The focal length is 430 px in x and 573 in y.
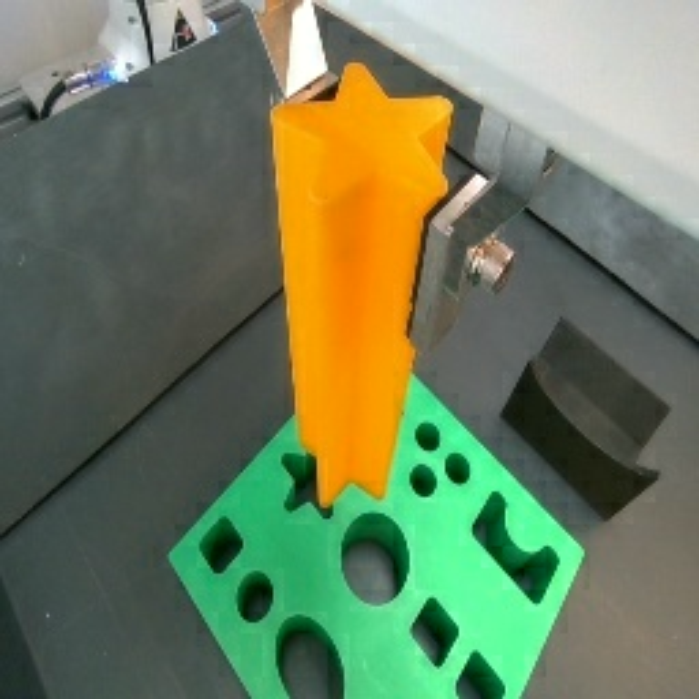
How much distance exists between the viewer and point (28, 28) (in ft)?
2.24

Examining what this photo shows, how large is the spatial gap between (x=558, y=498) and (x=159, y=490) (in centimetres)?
37.5

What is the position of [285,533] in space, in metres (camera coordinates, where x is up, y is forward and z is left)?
(-0.106, 0.332, 0.043)

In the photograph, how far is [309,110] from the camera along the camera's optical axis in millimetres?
125

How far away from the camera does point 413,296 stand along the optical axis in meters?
0.13

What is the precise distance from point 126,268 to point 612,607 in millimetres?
495

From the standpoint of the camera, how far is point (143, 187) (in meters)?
0.41

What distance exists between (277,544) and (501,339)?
0.31 meters

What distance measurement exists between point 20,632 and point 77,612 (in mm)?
40

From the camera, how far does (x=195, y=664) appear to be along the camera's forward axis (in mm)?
330

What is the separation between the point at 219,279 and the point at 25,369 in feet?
0.61

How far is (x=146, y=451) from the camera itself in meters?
0.41

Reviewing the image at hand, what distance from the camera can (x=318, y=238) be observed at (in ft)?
0.39

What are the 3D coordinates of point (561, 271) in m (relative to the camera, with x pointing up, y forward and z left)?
(0.077, 0.542, -0.280)

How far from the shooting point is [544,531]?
34.2 cm

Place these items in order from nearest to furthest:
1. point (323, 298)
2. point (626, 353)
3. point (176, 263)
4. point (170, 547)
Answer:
point (323, 298)
point (170, 547)
point (176, 263)
point (626, 353)

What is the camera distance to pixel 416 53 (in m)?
0.08

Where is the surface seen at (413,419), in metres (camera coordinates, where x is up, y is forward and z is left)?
(-0.045, 0.382, -0.065)

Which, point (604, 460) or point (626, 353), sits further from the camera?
point (626, 353)

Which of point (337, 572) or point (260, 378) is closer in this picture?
point (337, 572)

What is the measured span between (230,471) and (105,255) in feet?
0.62

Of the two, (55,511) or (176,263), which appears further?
(176,263)

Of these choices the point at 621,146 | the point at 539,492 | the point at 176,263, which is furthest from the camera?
the point at 176,263
